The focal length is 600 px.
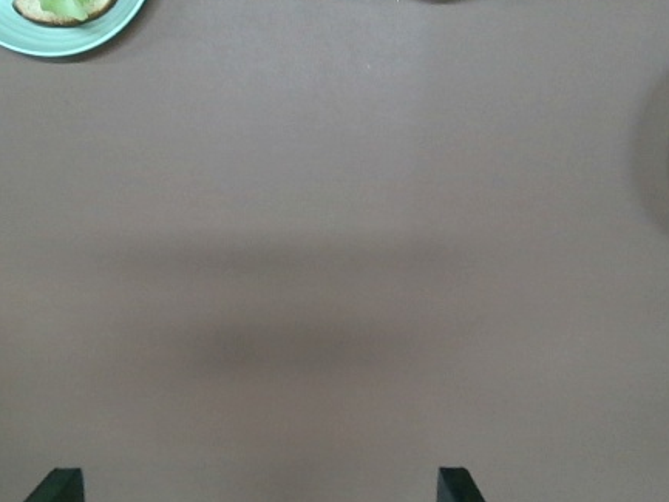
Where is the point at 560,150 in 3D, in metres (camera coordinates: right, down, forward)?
(0.207, -0.093, 0.564)

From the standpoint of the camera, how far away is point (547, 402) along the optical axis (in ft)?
2.027

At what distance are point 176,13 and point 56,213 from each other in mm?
216

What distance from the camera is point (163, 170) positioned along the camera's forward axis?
547mm

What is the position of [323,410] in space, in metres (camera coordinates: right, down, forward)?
(-0.012, 0.162, 0.607)

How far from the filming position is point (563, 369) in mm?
611

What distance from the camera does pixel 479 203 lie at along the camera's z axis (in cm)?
57.0

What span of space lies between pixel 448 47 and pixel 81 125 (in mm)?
340

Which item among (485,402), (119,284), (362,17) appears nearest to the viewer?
(362,17)

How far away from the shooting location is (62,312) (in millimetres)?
572

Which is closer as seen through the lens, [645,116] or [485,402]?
[645,116]

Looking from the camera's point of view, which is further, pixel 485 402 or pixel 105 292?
pixel 485 402

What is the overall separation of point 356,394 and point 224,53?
1.151 feet

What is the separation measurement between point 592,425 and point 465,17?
423 millimetres

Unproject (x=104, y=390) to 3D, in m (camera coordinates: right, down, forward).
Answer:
(-0.233, 0.141, 0.591)

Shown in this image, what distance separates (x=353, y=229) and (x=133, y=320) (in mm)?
232

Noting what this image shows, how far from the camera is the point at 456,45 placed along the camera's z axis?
1.768ft

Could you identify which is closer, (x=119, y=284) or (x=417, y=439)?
(x=119, y=284)

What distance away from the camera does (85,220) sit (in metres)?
0.554

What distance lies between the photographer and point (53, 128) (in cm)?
53.5

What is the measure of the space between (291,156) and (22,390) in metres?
0.360

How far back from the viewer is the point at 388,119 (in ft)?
1.801

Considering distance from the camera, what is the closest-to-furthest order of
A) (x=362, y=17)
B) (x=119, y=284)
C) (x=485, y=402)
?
(x=362, y=17) → (x=119, y=284) → (x=485, y=402)
